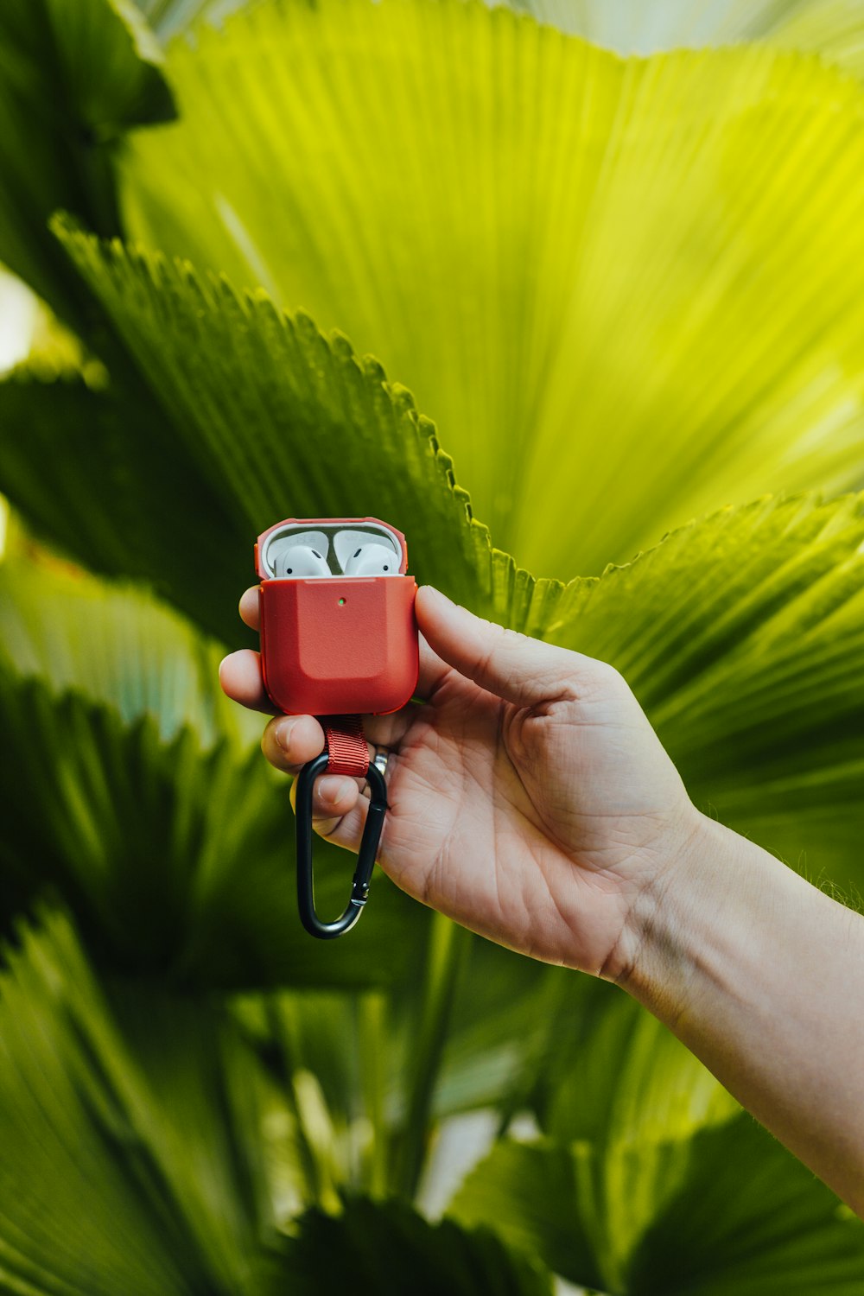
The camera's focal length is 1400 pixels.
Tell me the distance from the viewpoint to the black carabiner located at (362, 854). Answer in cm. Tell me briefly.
That's 46.1 cm.
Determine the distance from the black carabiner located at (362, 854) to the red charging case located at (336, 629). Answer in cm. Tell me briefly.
I get 7.8 cm.
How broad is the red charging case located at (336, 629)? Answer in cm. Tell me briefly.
Something like 4.9 cm.
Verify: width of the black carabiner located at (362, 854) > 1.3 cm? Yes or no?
Yes.
